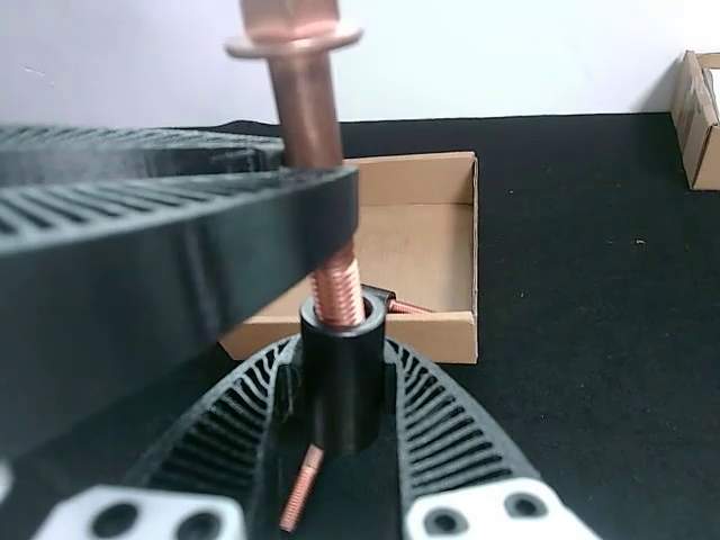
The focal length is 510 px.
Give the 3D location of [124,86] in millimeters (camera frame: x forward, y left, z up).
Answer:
(513, 231, 176)

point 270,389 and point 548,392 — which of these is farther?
point 548,392

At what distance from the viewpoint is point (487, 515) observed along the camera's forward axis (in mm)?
74

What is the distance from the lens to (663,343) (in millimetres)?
282

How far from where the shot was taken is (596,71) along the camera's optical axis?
1.319ft

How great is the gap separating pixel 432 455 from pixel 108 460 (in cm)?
28.3

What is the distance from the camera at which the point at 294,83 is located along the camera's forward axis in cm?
8.2

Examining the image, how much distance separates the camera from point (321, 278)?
0.107m

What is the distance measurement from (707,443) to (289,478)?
0.675ft

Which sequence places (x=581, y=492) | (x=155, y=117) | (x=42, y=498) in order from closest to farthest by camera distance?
(x=581, y=492) < (x=42, y=498) < (x=155, y=117)

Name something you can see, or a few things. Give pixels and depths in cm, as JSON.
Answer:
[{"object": "upright black sleeve", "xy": [340, 367], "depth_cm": 11.3}, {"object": "black worktop", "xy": [584, 338], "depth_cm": 29.6}, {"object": "cardboard box", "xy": [450, 185], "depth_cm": 38.4}, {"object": "copper bolt", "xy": [307, 101], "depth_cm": 8.5}]

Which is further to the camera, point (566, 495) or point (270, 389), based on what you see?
point (566, 495)

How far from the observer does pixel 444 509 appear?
75mm

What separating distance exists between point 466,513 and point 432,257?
0.289 meters

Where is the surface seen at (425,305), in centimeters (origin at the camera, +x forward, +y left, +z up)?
(32.9, -4.5, -2.8)

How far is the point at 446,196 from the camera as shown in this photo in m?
0.392

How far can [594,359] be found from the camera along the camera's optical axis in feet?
0.935

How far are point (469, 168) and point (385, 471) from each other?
0.218 m
